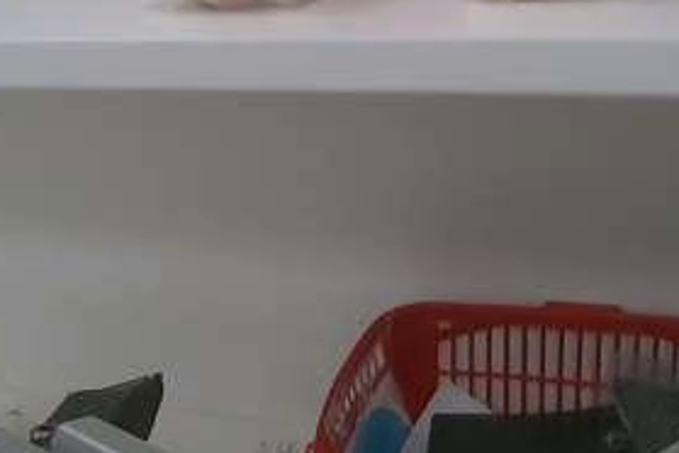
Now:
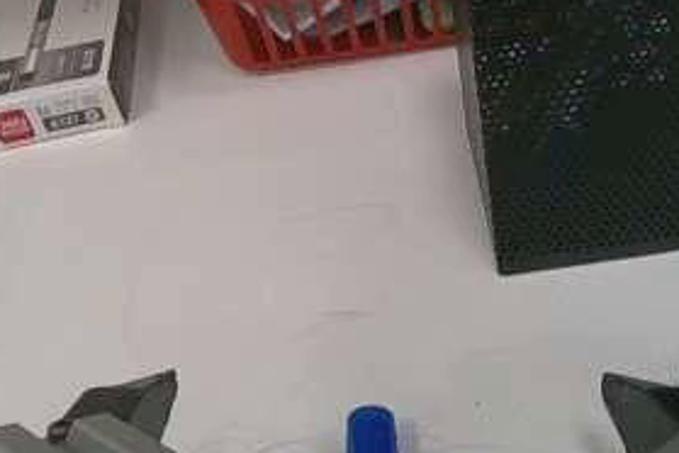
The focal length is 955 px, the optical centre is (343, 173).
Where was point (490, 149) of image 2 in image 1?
out of view
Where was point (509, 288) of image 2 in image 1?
out of view
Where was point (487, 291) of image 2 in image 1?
out of view
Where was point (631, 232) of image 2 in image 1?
out of view
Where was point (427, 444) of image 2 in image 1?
out of view
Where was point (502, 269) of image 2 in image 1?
out of view
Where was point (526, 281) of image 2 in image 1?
out of view
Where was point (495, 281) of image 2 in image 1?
out of view
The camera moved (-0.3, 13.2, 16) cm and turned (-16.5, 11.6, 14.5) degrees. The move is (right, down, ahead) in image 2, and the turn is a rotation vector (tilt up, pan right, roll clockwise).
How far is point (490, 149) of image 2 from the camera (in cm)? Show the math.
Same point in image 1: out of view, so can't triangulate
Estimated depth ≈ 25.7 cm
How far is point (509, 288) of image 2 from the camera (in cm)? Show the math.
Same point in image 1: out of view, so can't triangulate
Estimated depth ≈ 28.4 cm
